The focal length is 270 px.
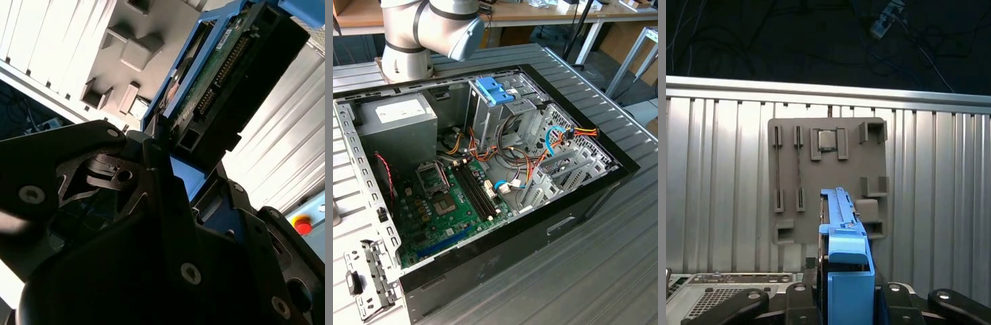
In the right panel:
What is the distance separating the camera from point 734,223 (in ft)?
1.494

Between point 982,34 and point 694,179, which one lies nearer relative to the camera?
point 694,179

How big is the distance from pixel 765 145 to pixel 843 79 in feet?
3.180

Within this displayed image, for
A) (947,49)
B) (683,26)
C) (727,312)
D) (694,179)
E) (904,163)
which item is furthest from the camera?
(947,49)

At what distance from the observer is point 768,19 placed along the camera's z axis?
129.9cm

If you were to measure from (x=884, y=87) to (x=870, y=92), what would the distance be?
0.933 metres

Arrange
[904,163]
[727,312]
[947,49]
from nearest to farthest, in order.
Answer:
1. [727,312]
2. [904,163]
3. [947,49]

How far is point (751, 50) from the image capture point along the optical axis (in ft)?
4.233

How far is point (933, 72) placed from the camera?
139.7 centimetres

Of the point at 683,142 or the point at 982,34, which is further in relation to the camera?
the point at 982,34

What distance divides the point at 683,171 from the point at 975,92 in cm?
146.7

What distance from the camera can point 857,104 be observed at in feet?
1.611

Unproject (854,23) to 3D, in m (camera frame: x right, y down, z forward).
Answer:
(0.127, -0.697, 1.345)

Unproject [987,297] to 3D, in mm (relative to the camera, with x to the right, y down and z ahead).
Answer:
(302, 257, 502)

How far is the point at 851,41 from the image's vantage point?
134.5cm

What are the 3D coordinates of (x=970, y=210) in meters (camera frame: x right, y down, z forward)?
(0.270, 0.091, 0.506)

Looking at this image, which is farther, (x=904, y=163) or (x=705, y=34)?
(x=705, y=34)

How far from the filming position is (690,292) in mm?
368

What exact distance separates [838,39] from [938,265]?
46.26 inches

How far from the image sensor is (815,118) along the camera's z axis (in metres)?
0.473

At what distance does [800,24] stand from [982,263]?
1.265 m

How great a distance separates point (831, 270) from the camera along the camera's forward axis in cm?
11.5

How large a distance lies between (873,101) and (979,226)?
1.025 ft
